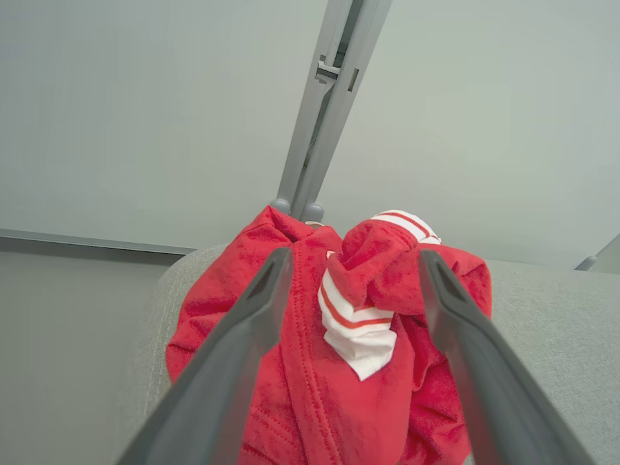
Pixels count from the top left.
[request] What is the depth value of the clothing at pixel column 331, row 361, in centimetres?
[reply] 18.7cm.
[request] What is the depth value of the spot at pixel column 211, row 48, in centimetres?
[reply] 45.7cm.
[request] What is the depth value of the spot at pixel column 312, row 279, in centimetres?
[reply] 21.5cm.
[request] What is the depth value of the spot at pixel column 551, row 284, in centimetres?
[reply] 47.3cm.
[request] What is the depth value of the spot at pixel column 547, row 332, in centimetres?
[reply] 35.9cm.
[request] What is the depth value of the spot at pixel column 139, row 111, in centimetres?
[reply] 50.1cm.
